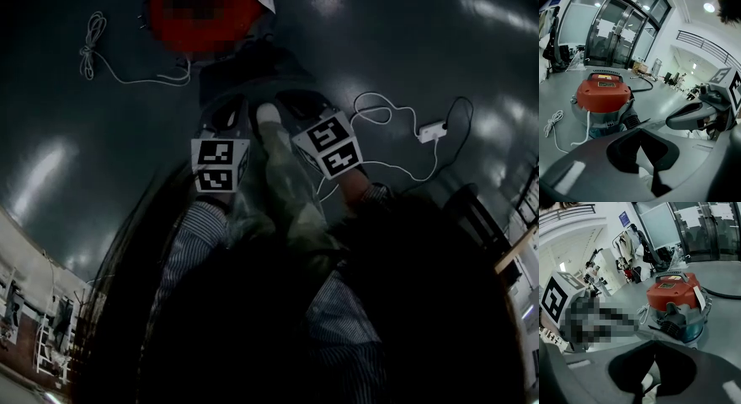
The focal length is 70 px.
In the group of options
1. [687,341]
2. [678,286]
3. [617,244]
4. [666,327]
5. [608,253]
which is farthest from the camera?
[608,253]

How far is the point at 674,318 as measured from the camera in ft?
0.613

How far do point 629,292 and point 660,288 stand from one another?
1.514 m

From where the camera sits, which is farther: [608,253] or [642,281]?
[608,253]

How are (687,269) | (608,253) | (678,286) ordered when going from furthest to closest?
(608,253), (687,269), (678,286)

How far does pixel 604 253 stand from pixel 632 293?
2171mm

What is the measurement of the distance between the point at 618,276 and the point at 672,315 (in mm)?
3031

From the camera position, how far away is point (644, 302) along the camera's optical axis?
42.35 inches

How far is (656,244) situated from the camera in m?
1.832

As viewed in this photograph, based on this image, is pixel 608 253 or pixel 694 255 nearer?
pixel 694 255

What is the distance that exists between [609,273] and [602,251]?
89.1 cm

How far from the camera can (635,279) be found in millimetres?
2027

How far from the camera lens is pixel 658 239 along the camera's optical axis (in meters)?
1.689

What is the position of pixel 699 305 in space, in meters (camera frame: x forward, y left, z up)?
(0.201, -0.210, -0.010)

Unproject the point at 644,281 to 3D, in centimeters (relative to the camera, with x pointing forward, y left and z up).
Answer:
(189.5, -11.0, 58.1)

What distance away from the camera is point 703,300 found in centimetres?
20.0

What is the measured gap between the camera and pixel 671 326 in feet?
0.578

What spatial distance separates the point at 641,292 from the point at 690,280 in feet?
3.980

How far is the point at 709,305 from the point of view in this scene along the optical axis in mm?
204

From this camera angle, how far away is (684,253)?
151.6 cm

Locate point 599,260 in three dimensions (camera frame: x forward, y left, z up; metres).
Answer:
(2.636, 1.717, 1.696)

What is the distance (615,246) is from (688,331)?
9.340 feet

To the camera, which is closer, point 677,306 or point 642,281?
point 677,306
